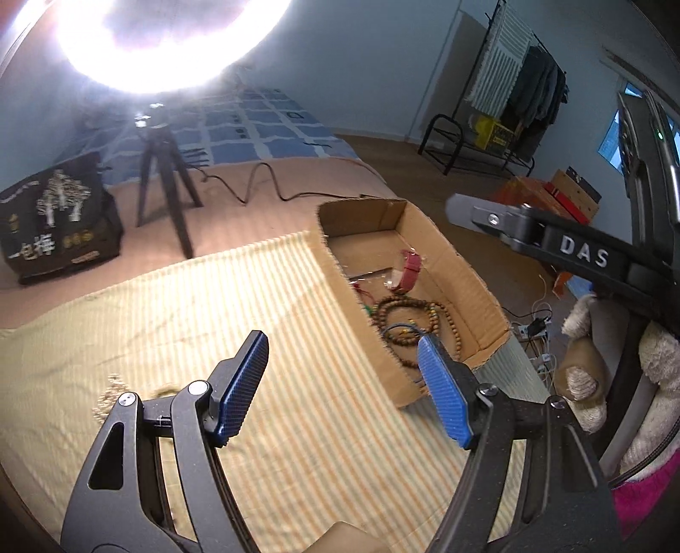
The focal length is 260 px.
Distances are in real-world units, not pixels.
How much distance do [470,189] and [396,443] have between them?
1.775 m

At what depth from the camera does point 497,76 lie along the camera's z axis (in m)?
1.241

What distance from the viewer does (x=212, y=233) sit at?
0.347 metres

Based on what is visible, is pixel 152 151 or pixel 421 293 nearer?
pixel 152 151

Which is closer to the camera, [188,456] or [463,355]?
[188,456]

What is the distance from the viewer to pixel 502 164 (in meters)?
2.436

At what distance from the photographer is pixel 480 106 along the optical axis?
1428 millimetres

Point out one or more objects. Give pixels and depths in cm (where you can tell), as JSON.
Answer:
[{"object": "striped cloth", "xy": [264, 298], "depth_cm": 29.2}, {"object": "plush toy", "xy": [591, 366]}, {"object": "red bracelet", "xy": [410, 266]}, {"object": "cardboard box", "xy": [340, 277], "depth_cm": 26.8}, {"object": "thin blue bangle", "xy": [400, 328]}]

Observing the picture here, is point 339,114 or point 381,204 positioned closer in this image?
point 381,204

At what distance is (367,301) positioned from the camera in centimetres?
32.1

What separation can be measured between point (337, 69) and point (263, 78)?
46.8 cm

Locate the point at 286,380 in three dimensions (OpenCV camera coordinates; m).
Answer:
(-0.053, 0.109, 0.236)

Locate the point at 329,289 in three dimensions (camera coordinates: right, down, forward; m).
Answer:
(-0.015, 0.025, 0.323)

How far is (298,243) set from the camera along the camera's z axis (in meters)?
0.367

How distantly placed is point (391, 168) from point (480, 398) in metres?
1.569

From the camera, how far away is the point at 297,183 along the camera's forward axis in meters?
0.481

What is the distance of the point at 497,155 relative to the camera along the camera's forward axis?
5.925ft

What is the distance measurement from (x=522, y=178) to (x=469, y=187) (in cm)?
41.3
